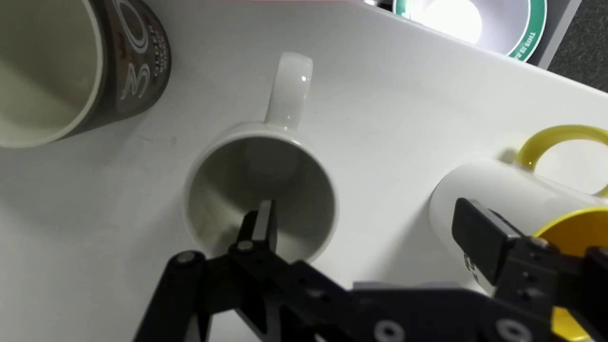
Of the white mug at (x=259, y=161) and the spot at pixel (x=104, y=35), the camera is farther from the white mug at (x=259, y=161).
The nearer to the camera, of the yellow mug at (x=499, y=185) and the spot at pixel (x=170, y=271), is the spot at pixel (x=170, y=271).
Along the camera's viewing axis, the spot at pixel (x=65, y=124) is 181 mm out.
The spot at pixel (x=419, y=42) has a depth from the camera of 223 mm.
In camera coordinates, the spot at pixel (x=174, y=33) has a depth of 215 mm.
